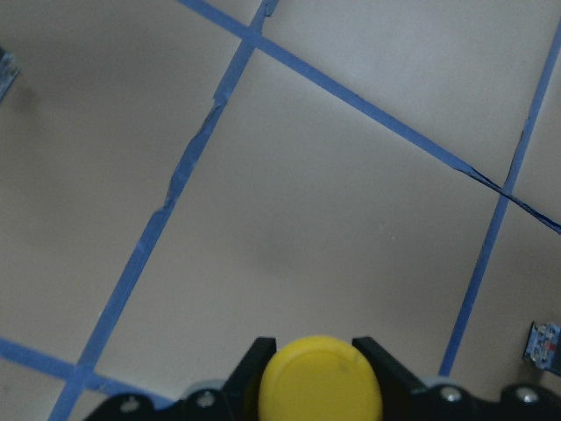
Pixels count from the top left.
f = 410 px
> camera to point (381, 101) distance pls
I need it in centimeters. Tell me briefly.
Depth: 30.8 cm.
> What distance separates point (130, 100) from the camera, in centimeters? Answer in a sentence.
I'd estimate 25.6 cm.
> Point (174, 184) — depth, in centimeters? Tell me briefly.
Depth: 26.1 cm.
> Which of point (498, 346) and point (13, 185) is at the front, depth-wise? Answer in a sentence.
Point (13, 185) is nearer the lens.
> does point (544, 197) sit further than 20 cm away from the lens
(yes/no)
Yes
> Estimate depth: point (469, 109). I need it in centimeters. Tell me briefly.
33.1 cm, roughly.
